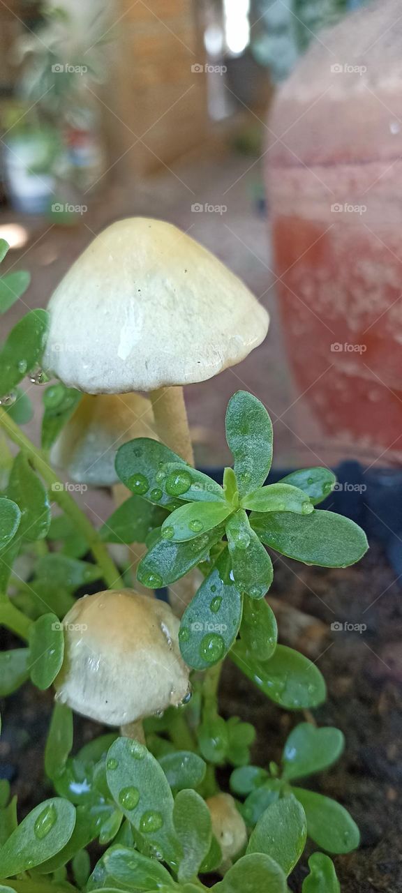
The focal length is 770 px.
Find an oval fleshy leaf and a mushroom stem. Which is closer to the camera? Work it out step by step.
Oval fleshy leaf: at (143, 794), depth ≈ 10.0 cm
Mushroom stem: at (172, 421), depth ≈ 13.8 cm
Depths: 10.0 < 13.8
Answer: oval fleshy leaf
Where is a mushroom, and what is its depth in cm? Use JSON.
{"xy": [151, 321], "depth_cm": 11.5}
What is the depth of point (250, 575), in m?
0.10
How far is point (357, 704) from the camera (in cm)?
16.4
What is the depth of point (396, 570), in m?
0.18
